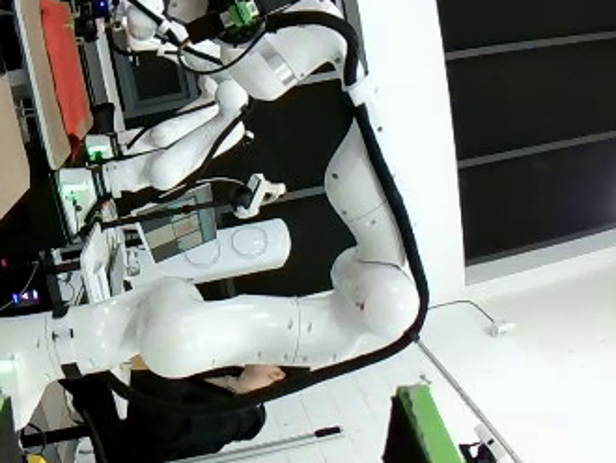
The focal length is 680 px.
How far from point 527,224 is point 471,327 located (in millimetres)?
1209

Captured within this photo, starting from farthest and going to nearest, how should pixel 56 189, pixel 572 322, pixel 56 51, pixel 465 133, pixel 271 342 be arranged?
pixel 465 133, pixel 572 322, pixel 56 51, pixel 56 189, pixel 271 342

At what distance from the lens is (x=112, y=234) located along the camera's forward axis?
8.734 feet

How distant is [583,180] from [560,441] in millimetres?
2764

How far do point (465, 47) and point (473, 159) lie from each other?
897mm

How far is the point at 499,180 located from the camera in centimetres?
546.3

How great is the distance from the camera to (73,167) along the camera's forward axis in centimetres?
222.8

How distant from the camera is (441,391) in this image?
4.35m

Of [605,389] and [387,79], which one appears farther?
[387,79]

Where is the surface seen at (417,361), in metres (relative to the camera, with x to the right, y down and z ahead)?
(0.797, 0.926, 4.774)

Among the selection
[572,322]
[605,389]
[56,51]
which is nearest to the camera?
[56,51]

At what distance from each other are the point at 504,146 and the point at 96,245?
3.97m

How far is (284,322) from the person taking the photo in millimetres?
979

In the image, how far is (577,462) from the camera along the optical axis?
11.270ft

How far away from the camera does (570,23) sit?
516.5 centimetres

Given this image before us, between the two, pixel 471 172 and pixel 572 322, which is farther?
pixel 471 172

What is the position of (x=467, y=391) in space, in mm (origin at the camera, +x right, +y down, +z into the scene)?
(1060, 1035, 4277)

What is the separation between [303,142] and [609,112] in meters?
2.74

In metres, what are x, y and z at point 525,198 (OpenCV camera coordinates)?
(1.860, -0.266, 5.572)

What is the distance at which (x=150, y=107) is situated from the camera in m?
4.86

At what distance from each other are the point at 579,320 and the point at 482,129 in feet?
5.48

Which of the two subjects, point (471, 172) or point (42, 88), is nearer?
point (42, 88)

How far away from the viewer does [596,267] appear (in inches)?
214.45
